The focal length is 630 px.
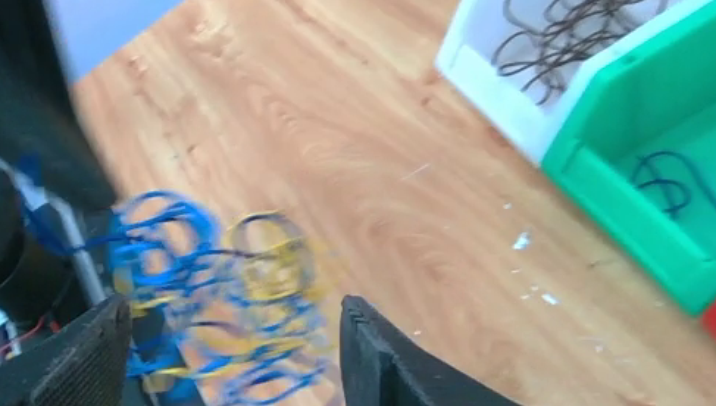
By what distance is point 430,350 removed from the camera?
38.8cm

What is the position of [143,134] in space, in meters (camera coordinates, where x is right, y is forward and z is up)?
(-0.206, 0.588, 0.066)

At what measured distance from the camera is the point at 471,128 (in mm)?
473

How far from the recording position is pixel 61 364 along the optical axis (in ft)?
0.302

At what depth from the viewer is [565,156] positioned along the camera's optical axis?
0.385 metres

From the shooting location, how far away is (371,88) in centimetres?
52.6

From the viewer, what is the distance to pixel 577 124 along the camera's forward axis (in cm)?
37.6

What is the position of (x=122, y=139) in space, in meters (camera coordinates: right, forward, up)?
(-0.230, 0.595, 0.063)

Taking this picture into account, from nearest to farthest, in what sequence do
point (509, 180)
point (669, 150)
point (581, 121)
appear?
point (581, 121), point (669, 150), point (509, 180)

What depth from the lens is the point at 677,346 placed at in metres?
0.352

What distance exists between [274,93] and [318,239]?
0.166 metres

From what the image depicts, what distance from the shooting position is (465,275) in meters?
0.409

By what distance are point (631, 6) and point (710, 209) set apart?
6.39 inches

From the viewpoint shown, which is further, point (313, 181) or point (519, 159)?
point (313, 181)

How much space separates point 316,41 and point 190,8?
190 mm

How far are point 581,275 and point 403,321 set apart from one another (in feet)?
0.349

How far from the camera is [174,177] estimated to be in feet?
1.775

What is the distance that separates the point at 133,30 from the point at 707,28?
0.588 m

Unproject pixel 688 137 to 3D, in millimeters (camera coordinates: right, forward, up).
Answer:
(195, 412, 39)

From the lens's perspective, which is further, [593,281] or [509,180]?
[509,180]

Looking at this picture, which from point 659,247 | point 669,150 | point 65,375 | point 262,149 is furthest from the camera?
point 262,149

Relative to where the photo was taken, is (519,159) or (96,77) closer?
(519,159)

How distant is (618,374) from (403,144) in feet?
0.700
